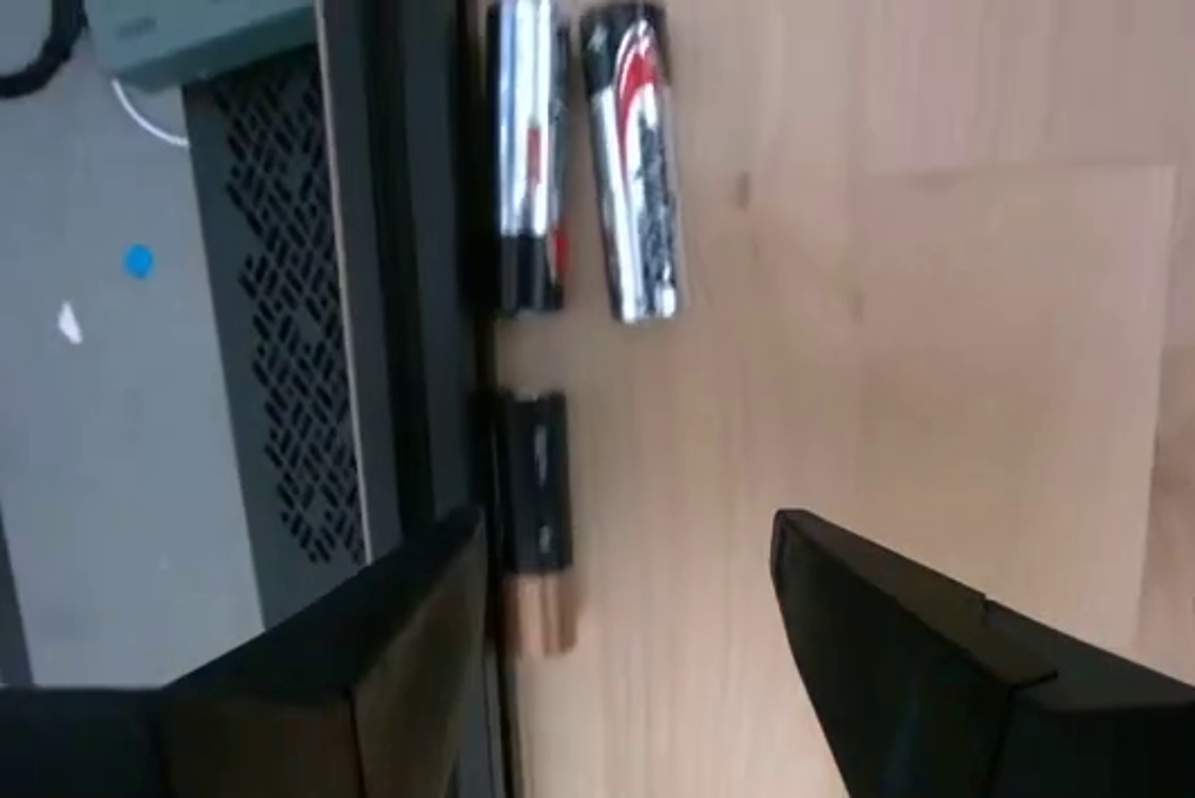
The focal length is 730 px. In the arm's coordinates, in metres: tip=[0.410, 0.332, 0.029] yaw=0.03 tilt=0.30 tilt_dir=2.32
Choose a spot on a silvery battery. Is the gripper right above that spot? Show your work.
Silvery battery: at (630, 41)
Going straight down, the gripper lands at: (662, 499)
Gap right in the image ≈ -0.004 m
Gap up in the image ≈ 0.074 m
Image right, in the arm's axes = (cos(yaw), sin(yaw)) = (cos(0.03), sin(0.03)) = (1.000, 0.030)
Image up, in the arm's axes = (-sin(yaw), cos(yaw)) = (-0.030, 1.000)
Move = gap right × image right + gap up × image up = -0.004 × (1.000, 0.030) + 0.074 × (-0.030, 1.000) = (-0.006, 0.074) m
New position = tip + move = (0.410, 0.332) + (-0.006, 0.074) = (0.404, 0.406) m
Length of the move = √((-0.006)² + 0.074²) = 0.074 m
Lined up (within 0.02 m)? 0.074 ≥ 0.02, so no
